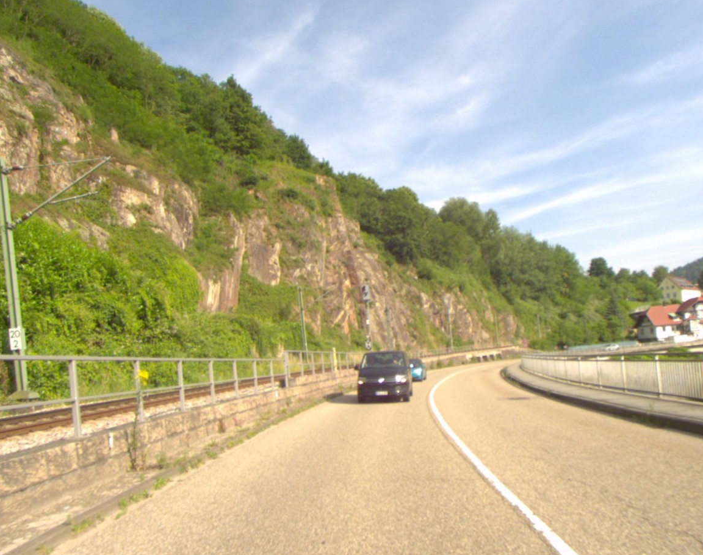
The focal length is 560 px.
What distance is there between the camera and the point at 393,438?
11.3 meters

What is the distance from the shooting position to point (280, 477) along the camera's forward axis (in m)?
7.91

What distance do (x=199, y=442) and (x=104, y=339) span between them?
17778 mm

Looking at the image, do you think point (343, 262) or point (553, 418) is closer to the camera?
point (553, 418)

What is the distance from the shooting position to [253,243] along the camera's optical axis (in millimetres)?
65674

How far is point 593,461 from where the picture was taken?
8031 millimetres

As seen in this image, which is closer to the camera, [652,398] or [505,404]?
[652,398]

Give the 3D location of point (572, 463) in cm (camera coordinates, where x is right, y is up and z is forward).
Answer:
(332, -278, 792)

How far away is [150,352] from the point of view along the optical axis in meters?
27.0

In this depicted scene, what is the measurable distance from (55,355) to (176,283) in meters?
23.7

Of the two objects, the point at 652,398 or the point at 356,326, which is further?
the point at 356,326

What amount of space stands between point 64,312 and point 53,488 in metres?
20.0

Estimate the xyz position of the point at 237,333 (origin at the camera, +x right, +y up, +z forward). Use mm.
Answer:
(-8226, -4153, 40000)

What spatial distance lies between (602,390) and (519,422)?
7.19 meters

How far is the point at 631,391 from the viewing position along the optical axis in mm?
16040

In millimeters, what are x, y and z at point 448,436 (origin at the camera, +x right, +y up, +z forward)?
(2020, -3333, 11171)

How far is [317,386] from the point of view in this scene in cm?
2327

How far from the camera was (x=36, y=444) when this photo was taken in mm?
9839

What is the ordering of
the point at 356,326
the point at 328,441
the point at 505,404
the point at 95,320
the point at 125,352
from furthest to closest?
the point at 356,326 > the point at 95,320 > the point at 125,352 > the point at 505,404 > the point at 328,441

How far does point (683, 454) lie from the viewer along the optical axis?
26.7ft

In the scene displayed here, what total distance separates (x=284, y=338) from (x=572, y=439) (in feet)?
125

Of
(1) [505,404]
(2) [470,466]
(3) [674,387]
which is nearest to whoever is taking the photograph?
(2) [470,466]

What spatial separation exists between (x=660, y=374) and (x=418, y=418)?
6.38 m
